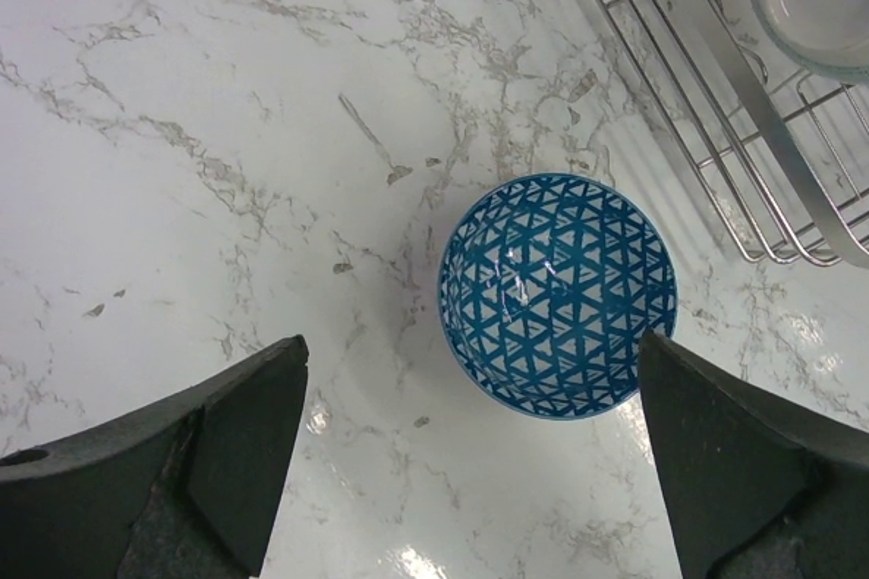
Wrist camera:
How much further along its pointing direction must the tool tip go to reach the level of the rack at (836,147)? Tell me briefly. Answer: About 22.4 centimeters along the axis.
